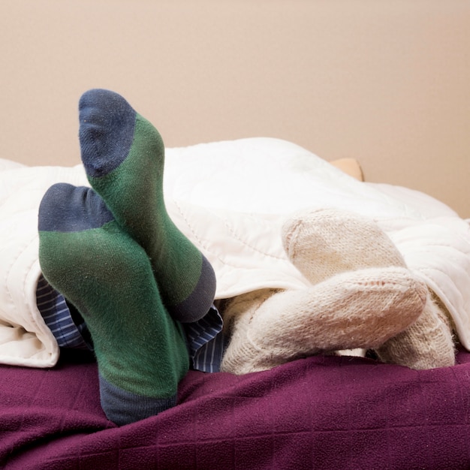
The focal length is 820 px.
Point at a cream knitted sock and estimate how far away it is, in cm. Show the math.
Pixel: (320, 317)
Opposite edges: (230, 341), (426, 290)
Apparent size = √((426 − 230)² + (341 − 290)²) = 203 px
Physical size ≈ 23.0 cm
Distance from the camera = focal length × physical size ÷ apparent size = 820 × 23.0 ÷ 203 = 92.9 cm
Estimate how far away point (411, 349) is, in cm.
96.9
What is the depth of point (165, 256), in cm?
98.3
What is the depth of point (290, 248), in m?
1.04
